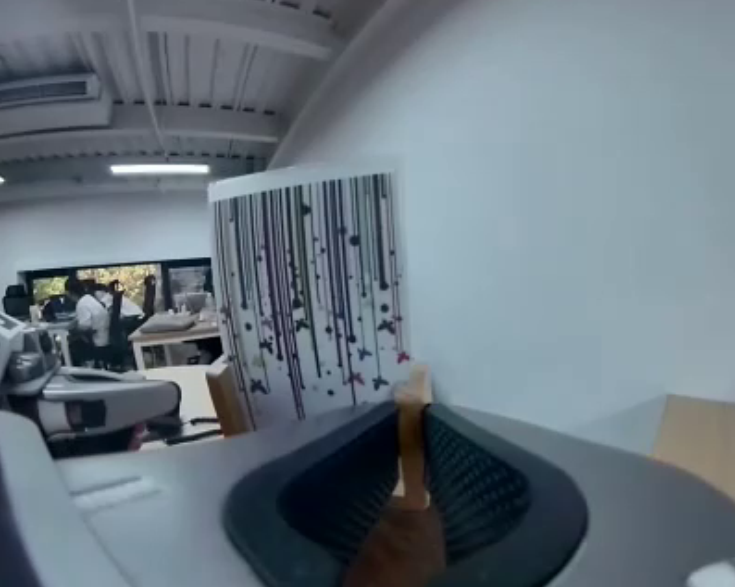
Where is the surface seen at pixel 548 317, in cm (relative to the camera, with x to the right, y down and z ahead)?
(56.9, 8.7, 77.0)

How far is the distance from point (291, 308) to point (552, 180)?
0.88 meters

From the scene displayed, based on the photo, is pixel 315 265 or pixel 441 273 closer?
pixel 315 265

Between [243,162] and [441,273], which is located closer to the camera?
[441,273]

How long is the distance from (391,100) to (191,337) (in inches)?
76.47

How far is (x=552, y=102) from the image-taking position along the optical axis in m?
0.62

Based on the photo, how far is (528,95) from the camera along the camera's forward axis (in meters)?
0.68

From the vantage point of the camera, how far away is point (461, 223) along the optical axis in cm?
103.0

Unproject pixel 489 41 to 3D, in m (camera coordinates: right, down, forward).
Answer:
(0.426, -0.945, 0.738)

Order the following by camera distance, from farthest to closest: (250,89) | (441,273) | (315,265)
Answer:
(250,89) → (441,273) → (315,265)

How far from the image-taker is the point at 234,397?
0.410 feet

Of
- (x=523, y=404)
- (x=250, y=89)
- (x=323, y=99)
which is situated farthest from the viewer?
(x=250, y=89)

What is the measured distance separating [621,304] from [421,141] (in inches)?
41.33

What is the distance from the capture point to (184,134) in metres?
2.61

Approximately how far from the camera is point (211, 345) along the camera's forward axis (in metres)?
2.29

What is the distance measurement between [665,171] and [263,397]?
87.5 centimetres

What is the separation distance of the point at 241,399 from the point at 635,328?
86.6cm

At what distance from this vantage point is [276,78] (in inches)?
89.81

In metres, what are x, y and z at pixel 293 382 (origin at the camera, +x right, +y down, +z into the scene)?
(-0.032, 0.038, 0.119)

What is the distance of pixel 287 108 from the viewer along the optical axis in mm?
2640

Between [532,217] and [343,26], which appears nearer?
[532,217]

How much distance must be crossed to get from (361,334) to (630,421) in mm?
938

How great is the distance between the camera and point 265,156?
167.40 inches
